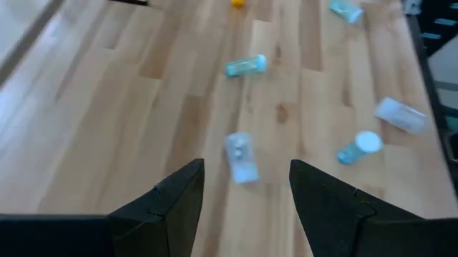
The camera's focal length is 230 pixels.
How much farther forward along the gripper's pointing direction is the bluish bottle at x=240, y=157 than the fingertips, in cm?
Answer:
17.2 cm
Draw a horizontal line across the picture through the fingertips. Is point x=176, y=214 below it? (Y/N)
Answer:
Y
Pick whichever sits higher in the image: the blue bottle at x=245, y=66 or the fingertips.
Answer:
the blue bottle at x=245, y=66
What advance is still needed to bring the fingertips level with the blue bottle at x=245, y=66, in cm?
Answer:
29.2 cm
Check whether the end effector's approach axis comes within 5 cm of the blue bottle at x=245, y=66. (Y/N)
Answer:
Y
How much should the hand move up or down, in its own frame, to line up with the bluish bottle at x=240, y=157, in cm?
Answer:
down by 7.9 cm
